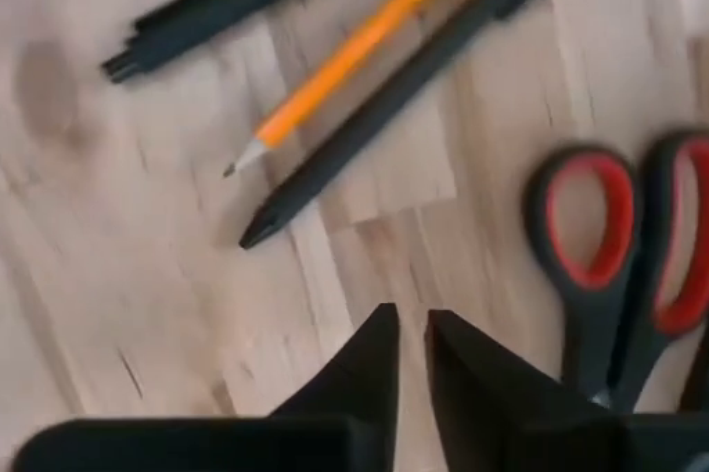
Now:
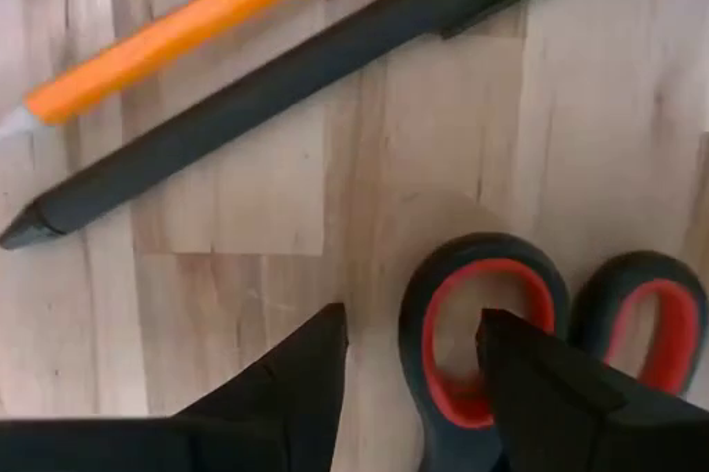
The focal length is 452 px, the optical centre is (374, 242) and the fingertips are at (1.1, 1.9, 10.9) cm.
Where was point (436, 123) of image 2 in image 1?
[510, 82]
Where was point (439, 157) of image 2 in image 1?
[518, 104]
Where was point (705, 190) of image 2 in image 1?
[700, 75]
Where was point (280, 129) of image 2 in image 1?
[407, 118]
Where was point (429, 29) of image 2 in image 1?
[493, 18]
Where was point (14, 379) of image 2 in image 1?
[257, 354]
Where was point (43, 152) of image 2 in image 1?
[248, 180]
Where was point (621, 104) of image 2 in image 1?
[627, 33]
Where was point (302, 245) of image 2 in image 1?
[441, 191]
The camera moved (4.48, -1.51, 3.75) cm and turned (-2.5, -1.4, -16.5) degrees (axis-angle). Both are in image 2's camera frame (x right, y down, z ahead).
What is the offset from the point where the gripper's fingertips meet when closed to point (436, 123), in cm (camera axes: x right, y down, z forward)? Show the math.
In image 1: (510, 82)
Lens distortion: small
Without the rotation = (510, 82) rotated by (2.5, 1.4, 16.5) degrees = (568, 106)
Shift in x = 568 - 436 = 132 px
Pixels from centre = 568 - 374 = 194 px
Depth = (focal length * move right - pixels from centre * move ahead) / shift = (452 * 4.48 - 194 * 3.75) / 132 = (2024.96 - 727.5) / 132 = 1297.46 / 132 = 9.8 cm
Right of the camera = (x - centre x) * depth / focal length = (436 - 374) * 9.8 / 452 = 1.3 cm
Down from the camera = (y - centre y) * depth / focal length = (123 - 242) * 9.8 / 452 = -2.6 cm
From the fingertips = (right, down, depth) - fingertips = (1.3, -2.6, 9.8) - (1.1, 1.9, 10.9) = (0.2, -4.5, -1.1) cm
Between the fingers? no
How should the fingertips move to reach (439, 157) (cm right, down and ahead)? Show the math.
In image 1: (518, 104)
Lens distortion: small
Without the rotation = (518, 104) rotated by (2.5, 1.4, 16.5) degrees = (569, 131)
Shift in x = 569 - 439 = 130 px
Pixels from centre = 569 - 374 = 195 px
Depth = (focal length * move right - pixels from centre * move ahead) / shift = (452 * 4.48 - 195 * 3.75) / 130 = (2024.96 - 731.25) / 130 = 1293.71 / 130 = 10.0 cm
Right of the camera = (x - centre x) * depth / focal length = (439 - 374) * 10.0 / 452 = 1.4 cm
Down from the camera = (y - centre y) * depth / focal length = (157 - 242) * 10.0 / 452 = -1.9 cm
From the fingertips = (right, down, depth) - fingertips = (1.4, -1.9, 10.0) - (1.1, 1.9, 10.9) = (0.3, -3.8, -0.9) cm
Between the fingers? no
